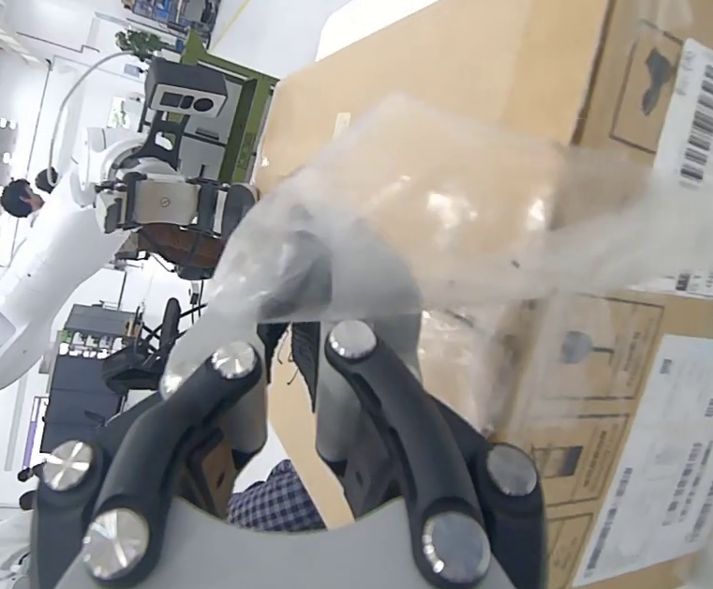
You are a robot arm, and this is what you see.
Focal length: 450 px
> distance camera point (242, 382)
I need it in millimetres.
81 millimeters.
> Given 200 millimeters, is point (597, 84) nearer the camera than that?
Yes.
> How far into the scene is point (215, 344), counting from the camera, in millimetres?
92 millimeters.
